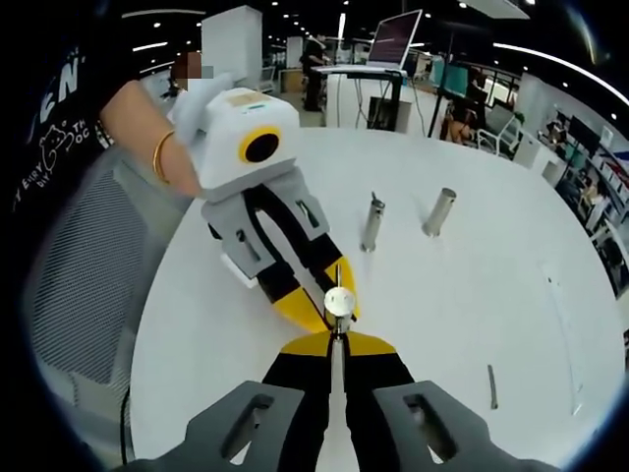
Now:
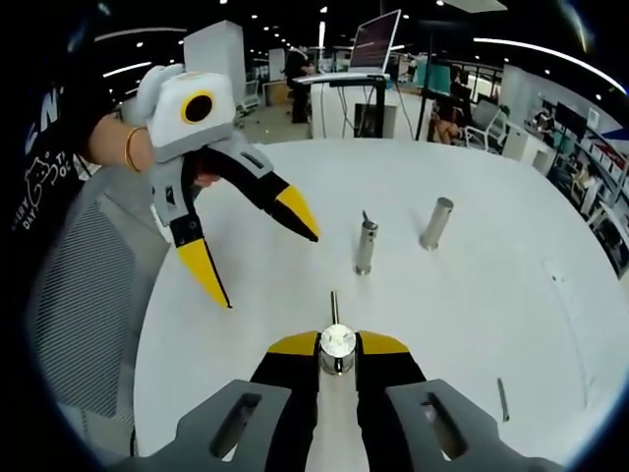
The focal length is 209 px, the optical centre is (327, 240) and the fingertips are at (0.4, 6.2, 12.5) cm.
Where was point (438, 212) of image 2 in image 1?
[442, 201]
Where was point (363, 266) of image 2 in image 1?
[368, 244]
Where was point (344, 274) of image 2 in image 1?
[350, 250]
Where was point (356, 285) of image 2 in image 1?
[361, 261]
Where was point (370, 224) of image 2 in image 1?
[378, 203]
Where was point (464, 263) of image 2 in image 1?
[462, 252]
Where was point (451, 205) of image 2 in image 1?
[454, 195]
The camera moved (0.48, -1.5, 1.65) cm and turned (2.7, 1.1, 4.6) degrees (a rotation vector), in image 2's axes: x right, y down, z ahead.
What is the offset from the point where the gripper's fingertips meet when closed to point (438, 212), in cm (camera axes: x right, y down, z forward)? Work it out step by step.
Same point in image 1: (442, 201)
Lens distortion: too large to triangulate
Estimated depth ≈ 19.8 cm
Right of the camera ≈ 11.8 cm
Down from the camera ≈ -3.0 cm
From the fingertips = (right, down, depth) − fingertips = (11.8, -3.0, 19.8) − (0.4, 6.2, 12.5) = (11.4, -9.2, 7.3) cm
Would the fingertips close on that exact spot? no
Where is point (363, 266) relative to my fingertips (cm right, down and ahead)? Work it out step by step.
Same point in image 1: (368, 244)
Lens distortion: too large to triangulate
Estimated depth ≈ 20.4 cm
Right of the camera = (x − centre x) × depth ÷ focal length = (363 − 327) × 20.4 ÷ 209 = 3.5 cm
Down from the camera = (y − centre y) × depth ÷ focal length = (266 − 240) × 20.4 ÷ 209 = 2.5 cm
From the fingertips = (right, down, depth) − fingertips = (3.5, 2.5, 20.4) − (0.4, 6.2, 12.5) = (3.1, -3.7, 7.9) cm
Would the fingertips close on that exact spot? no
